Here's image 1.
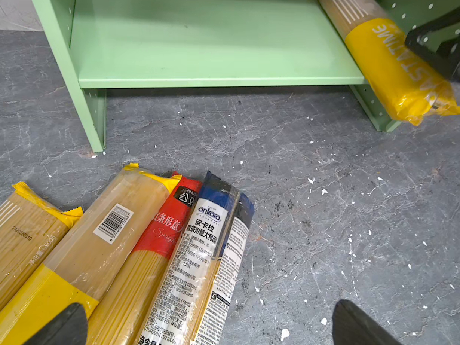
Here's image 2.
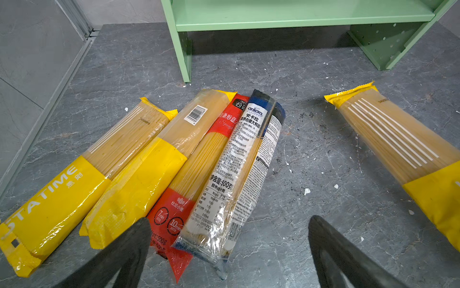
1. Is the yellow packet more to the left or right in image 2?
Left.
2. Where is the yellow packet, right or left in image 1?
Right.
